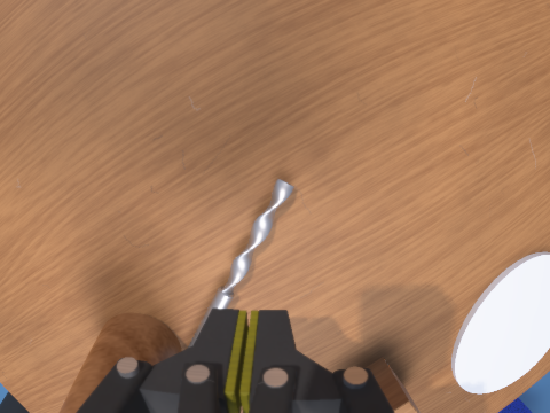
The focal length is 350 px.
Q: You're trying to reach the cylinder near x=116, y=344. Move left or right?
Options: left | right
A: left
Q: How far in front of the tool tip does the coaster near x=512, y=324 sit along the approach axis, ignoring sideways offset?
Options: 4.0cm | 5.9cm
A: 5.9cm
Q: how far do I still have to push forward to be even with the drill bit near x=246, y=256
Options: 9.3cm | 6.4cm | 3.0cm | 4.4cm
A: 4.4cm
